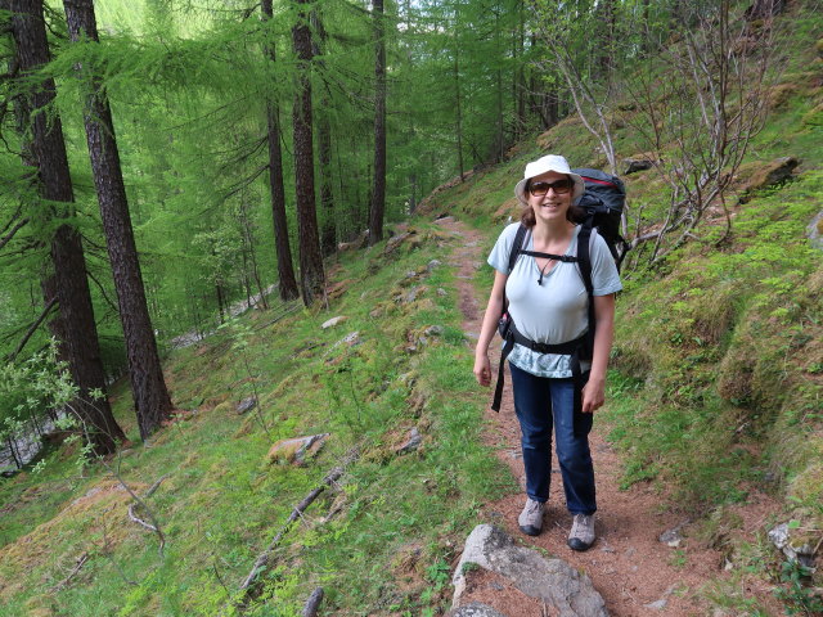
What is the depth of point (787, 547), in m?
2.08
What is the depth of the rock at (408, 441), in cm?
428.5
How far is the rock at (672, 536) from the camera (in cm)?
272.1
